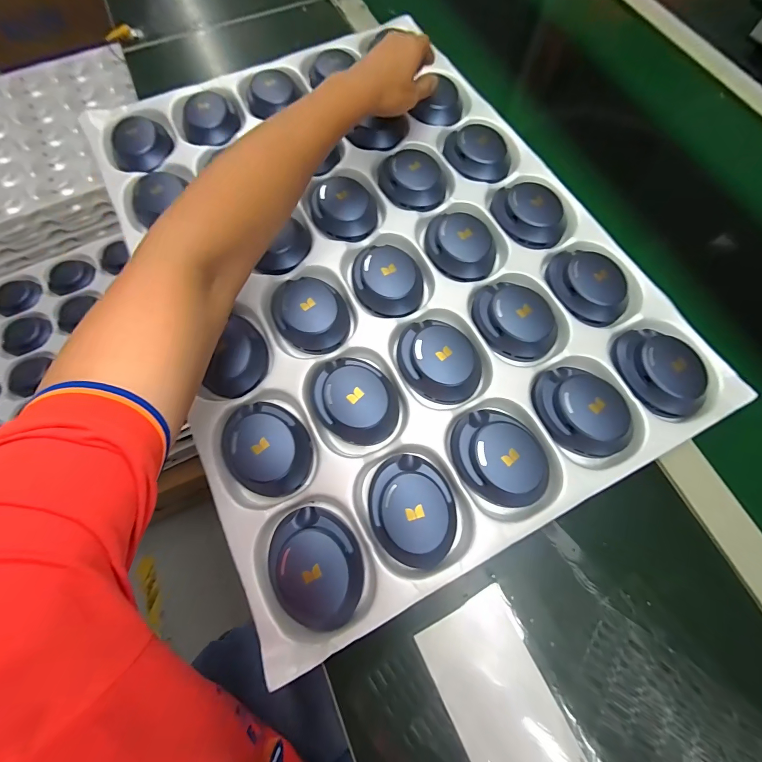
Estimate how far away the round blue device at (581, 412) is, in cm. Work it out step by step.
Edges: (536, 412), (630, 412)
Real span ≈ 8.7 cm
Span in the image = 630 − 536 = 94 px
Focal length ≈ 350 px
Distance = focal length × real span / span in the image = 350 × 8.7 / 94 = 32.4 cm
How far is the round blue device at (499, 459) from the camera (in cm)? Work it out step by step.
Edges: (452, 458), (547, 459)
Real span ≈ 8.5 cm
Span in the image = √((547 − 452)² + (459 − 458)²) = 95 px
Distance = focal length × real span / span in the image = 350 × 8.5 / 95 = 31.3 cm
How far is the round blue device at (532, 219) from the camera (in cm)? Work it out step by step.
Edges: (490, 210), (564, 211)
Real span ≈ 8.5 cm
Span in the image = √((564 − 490)² + (211 − 210)²) = 74 px
Distance = focal length × real span / span in the image = 350 × 8.5 / 74 = 40.2 cm
